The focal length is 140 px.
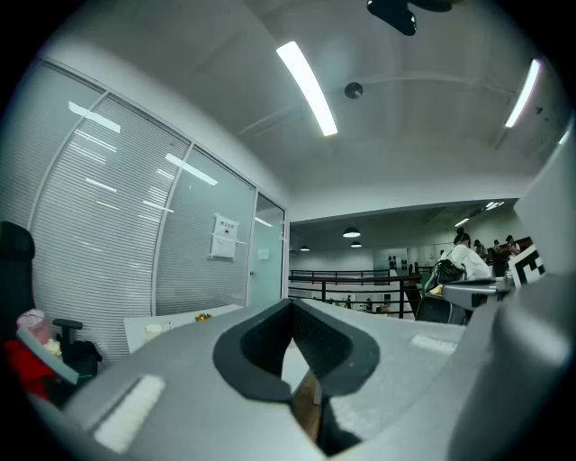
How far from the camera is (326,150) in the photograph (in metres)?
2.553

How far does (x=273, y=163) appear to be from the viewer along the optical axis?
238.6 cm

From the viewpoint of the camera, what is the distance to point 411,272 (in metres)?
5.336

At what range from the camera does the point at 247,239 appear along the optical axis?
1.751 meters

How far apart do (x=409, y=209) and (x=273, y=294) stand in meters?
2.873

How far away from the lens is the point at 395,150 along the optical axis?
202.1 cm

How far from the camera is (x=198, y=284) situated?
1.125 metres

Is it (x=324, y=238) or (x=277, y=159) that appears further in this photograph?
(x=324, y=238)

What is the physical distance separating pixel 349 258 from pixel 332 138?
5.141 metres

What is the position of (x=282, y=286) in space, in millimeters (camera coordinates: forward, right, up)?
(2360, -133, -980)

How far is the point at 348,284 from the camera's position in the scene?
242.79 inches

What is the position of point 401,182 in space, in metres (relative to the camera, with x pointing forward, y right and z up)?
(1.906, 1.967, 0.883)

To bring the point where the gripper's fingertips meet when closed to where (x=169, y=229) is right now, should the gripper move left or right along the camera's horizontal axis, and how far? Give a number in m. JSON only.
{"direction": "left", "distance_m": 1.030}

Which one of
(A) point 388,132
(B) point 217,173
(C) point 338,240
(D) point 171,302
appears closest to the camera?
(D) point 171,302

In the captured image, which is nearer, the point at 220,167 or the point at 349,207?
the point at 220,167

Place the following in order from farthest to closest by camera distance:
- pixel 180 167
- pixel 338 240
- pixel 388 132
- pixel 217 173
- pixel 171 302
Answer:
pixel 338 240
pixel 388 132
pixel 217 173
pixel 180 167
pixel 171 302

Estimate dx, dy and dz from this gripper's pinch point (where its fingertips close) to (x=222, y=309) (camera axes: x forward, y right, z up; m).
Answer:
(0.943, -0.604, -0.633)

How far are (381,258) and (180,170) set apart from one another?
25.685ft

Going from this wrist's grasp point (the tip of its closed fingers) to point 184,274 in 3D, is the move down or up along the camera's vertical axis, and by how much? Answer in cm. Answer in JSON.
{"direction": "down", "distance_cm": 32.2}

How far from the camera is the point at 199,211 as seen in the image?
1.200 m

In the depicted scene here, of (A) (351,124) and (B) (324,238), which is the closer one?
(A) (351,124)

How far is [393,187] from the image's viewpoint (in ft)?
6.469

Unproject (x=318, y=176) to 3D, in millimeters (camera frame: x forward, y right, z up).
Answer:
(2754, 612, 1192)

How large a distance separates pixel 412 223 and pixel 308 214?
18.142 ft

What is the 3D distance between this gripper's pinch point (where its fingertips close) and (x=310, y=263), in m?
6.683

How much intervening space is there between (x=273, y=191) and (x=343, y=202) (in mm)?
1299

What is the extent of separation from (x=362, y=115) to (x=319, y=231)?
5074 millimetres
